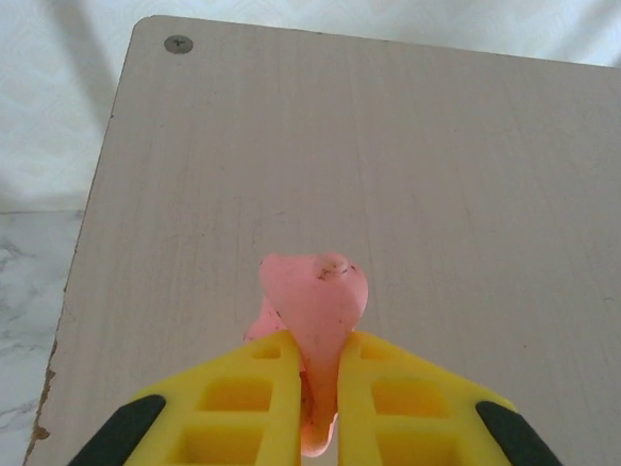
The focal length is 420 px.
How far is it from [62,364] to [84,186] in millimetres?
416

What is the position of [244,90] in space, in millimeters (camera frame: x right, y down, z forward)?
(-28, -60, 174)

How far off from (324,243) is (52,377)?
3.51 inches

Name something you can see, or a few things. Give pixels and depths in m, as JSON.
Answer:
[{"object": "pink pig", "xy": [314, 292], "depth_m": 0.089}, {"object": "shelf", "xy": [457, 185], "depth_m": 0.167}, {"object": "dark screw", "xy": [178, 44], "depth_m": 0.182}]

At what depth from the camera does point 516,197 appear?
16.9 cm

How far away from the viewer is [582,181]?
0.587 ft

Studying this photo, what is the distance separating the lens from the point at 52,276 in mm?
470

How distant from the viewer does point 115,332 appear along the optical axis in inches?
4.78

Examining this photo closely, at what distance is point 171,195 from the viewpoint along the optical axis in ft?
0.477

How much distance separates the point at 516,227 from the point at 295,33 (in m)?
0.133

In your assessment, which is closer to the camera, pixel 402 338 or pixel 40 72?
pixel 402 338

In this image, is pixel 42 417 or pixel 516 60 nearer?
pixel 42 417

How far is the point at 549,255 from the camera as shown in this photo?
6.21 inches

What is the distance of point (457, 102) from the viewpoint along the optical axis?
0.628ft

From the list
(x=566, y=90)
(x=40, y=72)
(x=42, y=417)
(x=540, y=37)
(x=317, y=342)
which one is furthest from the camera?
(x=540, y=37)

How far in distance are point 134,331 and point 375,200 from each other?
0.307ft

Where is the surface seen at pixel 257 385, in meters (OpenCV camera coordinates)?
(-0.009, 0.026, 0.071)

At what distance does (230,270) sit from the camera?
13.6cm
